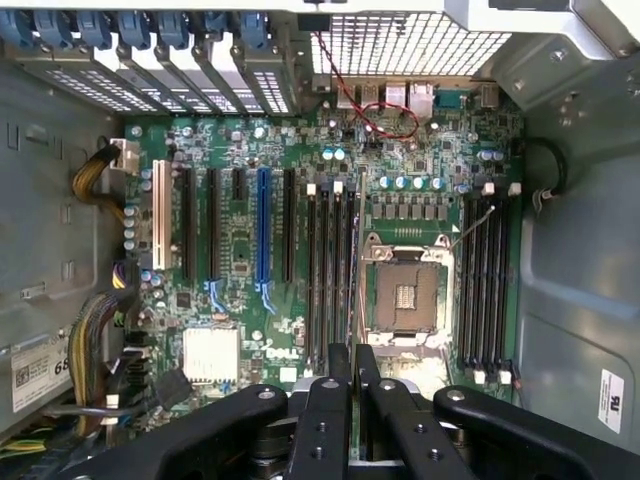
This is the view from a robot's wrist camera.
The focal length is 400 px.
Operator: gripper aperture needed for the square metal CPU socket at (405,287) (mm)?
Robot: 49
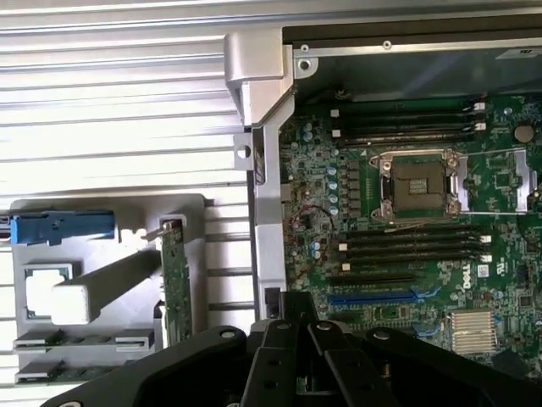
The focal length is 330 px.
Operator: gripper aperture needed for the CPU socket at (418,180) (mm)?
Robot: 80
